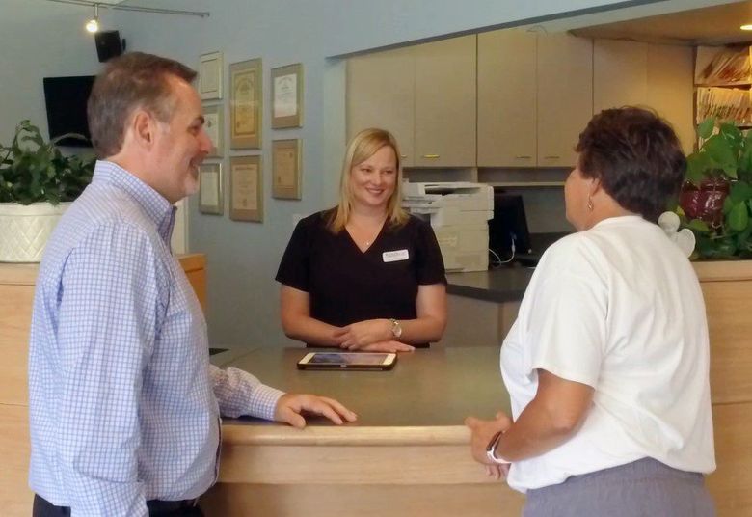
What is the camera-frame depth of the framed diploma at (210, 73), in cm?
557.0
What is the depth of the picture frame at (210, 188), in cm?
569.1
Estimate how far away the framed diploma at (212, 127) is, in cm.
559.8
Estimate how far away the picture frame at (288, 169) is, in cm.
491.4
